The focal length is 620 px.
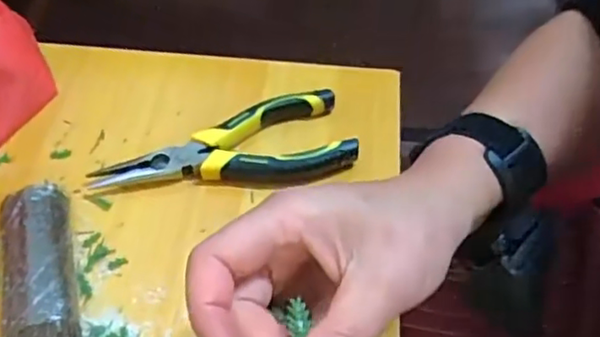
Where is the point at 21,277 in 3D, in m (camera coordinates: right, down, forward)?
(-0.140, 0.054, 0.318)

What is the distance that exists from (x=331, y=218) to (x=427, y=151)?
0.259ft

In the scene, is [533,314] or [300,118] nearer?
[533,314]

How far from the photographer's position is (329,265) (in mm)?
232

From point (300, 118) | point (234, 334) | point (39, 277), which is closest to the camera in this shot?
point (234, 334)

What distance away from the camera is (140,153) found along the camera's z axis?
0.40m

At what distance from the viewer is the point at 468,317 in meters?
0.37

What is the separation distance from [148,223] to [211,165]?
50mm

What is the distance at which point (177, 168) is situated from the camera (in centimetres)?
37.7

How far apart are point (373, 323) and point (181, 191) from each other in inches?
7.66

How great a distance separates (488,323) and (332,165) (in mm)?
129

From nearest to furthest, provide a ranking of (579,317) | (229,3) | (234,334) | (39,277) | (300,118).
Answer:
(234,334), (39,277), (579,317), (300,118), (229,3)

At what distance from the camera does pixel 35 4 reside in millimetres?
796

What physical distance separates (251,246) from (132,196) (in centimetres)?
17.6

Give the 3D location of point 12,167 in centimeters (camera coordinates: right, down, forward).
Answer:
(-18.1, -0.1, 39.2)

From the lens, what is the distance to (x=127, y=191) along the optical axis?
37.9 cm

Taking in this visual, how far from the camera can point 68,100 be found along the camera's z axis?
42.7 cm

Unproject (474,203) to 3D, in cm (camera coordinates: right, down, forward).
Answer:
(7.5, 1.5, 26.7)

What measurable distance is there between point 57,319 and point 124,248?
0.06 metres

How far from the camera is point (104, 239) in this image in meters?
0.36

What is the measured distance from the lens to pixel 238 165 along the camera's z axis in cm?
37.5

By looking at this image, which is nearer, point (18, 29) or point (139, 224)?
point (139, 224)

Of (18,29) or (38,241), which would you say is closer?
(38,241)
